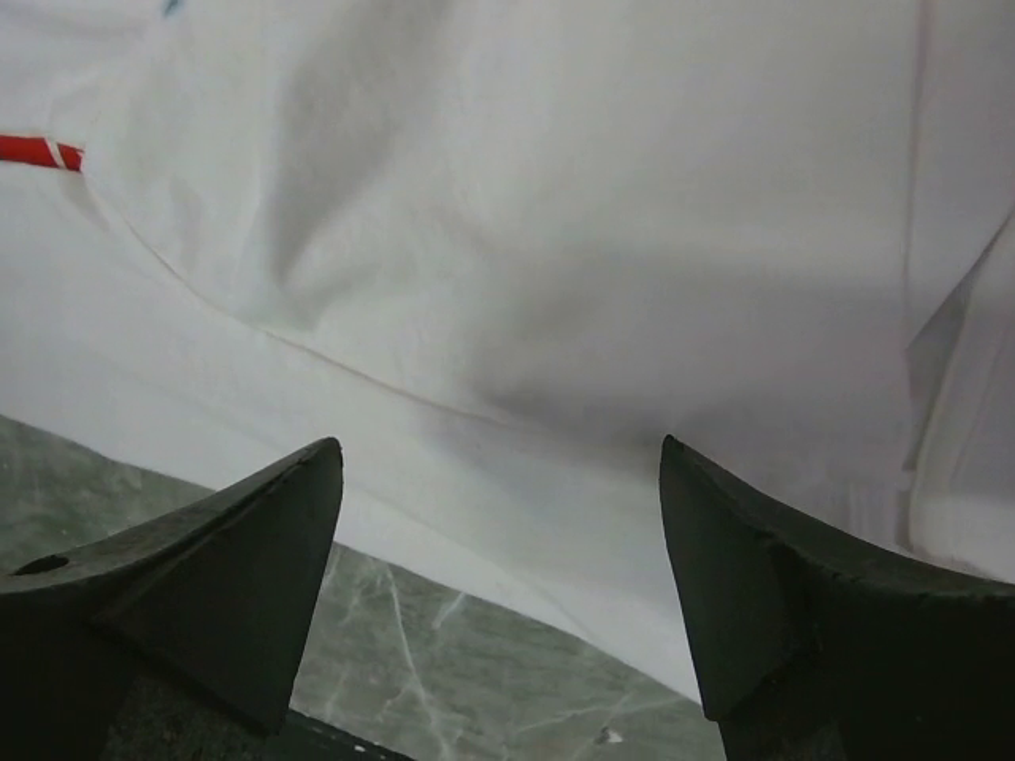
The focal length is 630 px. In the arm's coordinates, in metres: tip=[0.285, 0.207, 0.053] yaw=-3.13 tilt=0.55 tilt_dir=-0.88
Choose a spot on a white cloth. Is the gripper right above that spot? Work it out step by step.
White cloth: at (498, 244)
Where the gripper would land: (549, 388)
Offset right in the image ≈ -0.014 m
Offset up in the image ≈ 0.042 m
Image right, in the arm's axes = (cos(yaw), sin(yaw)) = (cos(-3.13), sin(-3.13)) = (-1.000, -0.012)
Image up, in the arm's axes = (-sin(yaw), cos(yaw)) = (0.012, -1.000)
Move = offset right × image right + offset up × image up = -0.014 × (-1.000, -0.012) + 0.042 × (0.012, -1.000) = (0.015, -0.042) m
Goal = tip + move = (0.285, 0.207) + (0.015, -0.042) = (0.300, 0.165) m
Distance to move = √(0.015² + (-0.042)²) = 0.045 m
Lined up (within 0.02 m)? 0.045 ≥ 0.02, so no
